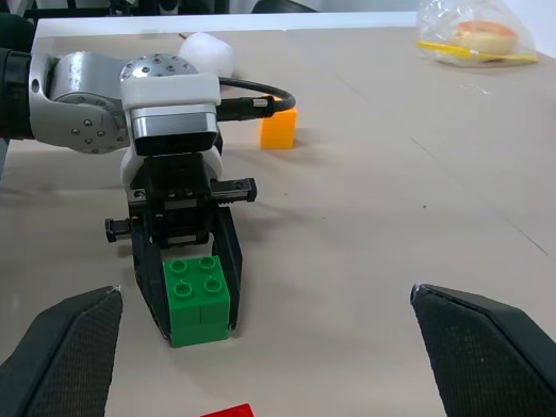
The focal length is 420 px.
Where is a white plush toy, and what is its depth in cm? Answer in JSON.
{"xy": [203, 50], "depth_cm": 46.6}
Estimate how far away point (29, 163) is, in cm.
35.0
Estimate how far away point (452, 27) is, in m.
0.58
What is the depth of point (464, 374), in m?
0.08
